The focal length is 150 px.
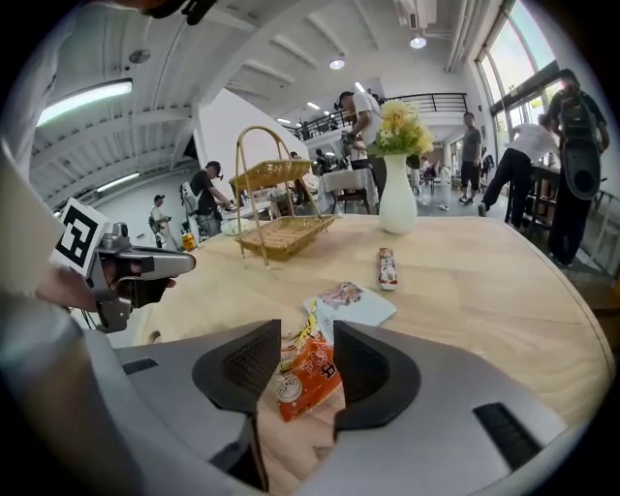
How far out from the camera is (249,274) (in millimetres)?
317

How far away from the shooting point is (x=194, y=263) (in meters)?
0.180

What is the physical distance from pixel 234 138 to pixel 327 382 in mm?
3239

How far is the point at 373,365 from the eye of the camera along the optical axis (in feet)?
0.201

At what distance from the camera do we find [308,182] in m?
1.989

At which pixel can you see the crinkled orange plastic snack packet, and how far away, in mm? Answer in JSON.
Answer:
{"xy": [307, 373], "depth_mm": 103}

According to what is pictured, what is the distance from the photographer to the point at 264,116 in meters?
2.834

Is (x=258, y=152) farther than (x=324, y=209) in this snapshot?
Yes

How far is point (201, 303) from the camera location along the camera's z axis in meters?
0.246

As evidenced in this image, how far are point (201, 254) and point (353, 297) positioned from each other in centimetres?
62.2

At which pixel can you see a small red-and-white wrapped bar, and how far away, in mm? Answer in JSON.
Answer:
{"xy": [387, 269], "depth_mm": 216}

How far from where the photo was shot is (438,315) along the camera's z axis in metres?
0.133

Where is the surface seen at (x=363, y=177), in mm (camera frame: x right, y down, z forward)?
(597, -762, 1411)

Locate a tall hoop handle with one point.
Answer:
(239, 155)

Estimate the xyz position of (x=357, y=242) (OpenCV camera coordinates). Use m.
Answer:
(0.126, -0.016, 0.356)

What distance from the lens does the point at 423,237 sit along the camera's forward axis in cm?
30.5

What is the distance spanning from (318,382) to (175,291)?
41.5 cm

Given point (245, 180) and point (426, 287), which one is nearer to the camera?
point (426, 287)

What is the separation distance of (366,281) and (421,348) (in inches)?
6.83

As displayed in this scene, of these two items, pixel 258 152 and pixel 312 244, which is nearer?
pixel 312 244
